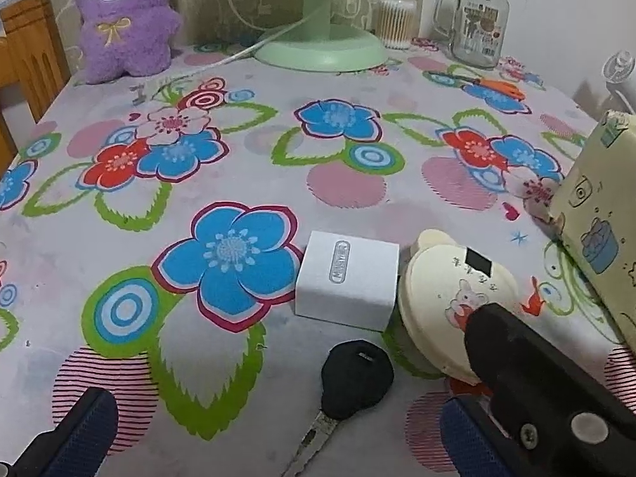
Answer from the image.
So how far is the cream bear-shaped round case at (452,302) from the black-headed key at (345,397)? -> Approximately 6.6cm
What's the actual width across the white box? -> Approximately 4.5cm
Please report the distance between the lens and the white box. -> Approximately 17.4cm
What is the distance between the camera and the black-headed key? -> Approximately 15.9cm
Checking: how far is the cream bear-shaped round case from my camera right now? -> Approximately 16.8cm
